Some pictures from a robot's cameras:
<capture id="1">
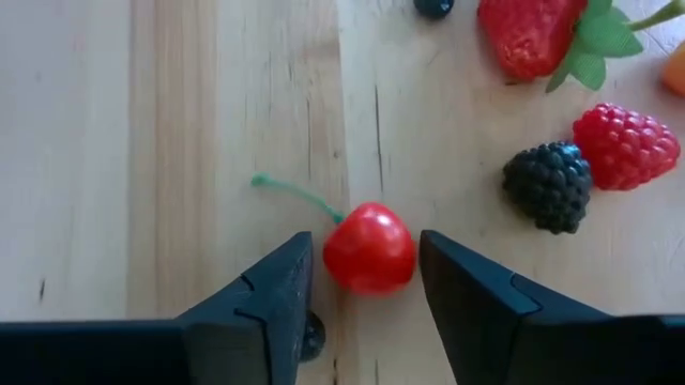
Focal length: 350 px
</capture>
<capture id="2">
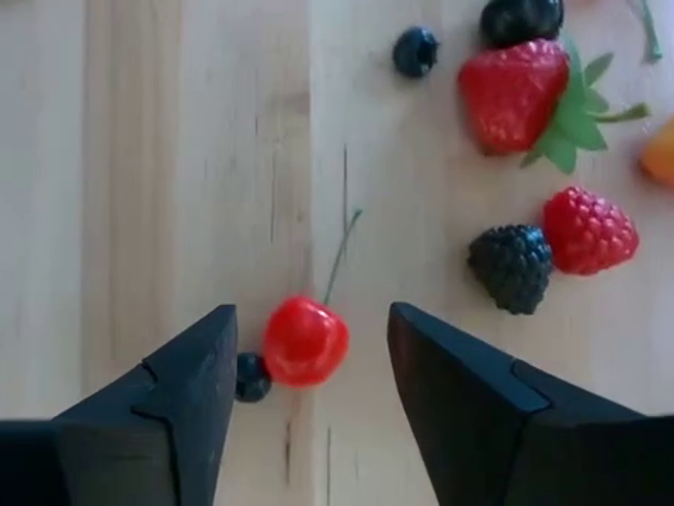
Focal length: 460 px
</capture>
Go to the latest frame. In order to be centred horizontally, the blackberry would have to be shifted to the left.
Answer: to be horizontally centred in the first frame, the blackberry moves left.
